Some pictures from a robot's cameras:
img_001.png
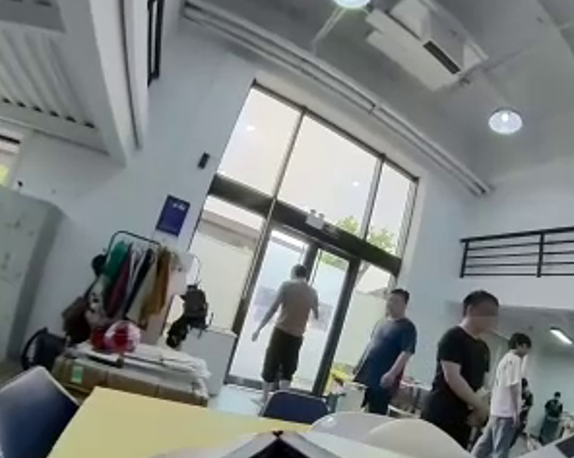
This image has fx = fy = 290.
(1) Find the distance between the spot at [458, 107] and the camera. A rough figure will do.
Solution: 5.1 m.
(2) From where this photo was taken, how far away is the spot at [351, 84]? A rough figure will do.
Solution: 4.4 m.
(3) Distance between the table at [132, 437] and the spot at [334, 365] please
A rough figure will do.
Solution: 4.2 m.
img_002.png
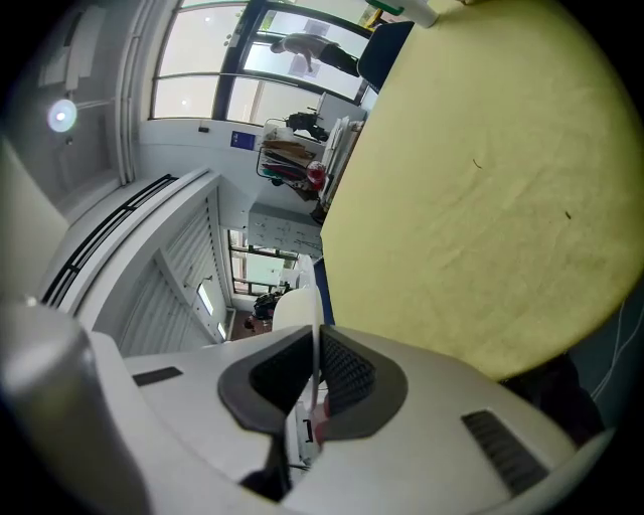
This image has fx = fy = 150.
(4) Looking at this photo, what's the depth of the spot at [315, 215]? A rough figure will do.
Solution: 2.4 m.
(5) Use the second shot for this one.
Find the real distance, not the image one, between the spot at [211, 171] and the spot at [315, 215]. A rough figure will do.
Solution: 2.4 m.
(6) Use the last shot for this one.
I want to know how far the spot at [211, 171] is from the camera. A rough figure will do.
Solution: 2.5 m.
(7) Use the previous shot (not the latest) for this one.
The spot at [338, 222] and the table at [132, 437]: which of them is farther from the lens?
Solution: The spot at [338, 222].
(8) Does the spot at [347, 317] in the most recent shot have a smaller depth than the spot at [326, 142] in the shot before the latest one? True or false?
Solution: True.
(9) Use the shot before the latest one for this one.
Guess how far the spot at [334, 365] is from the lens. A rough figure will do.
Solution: 4.2 m.
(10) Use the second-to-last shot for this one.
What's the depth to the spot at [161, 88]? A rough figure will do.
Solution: 3.7 m.
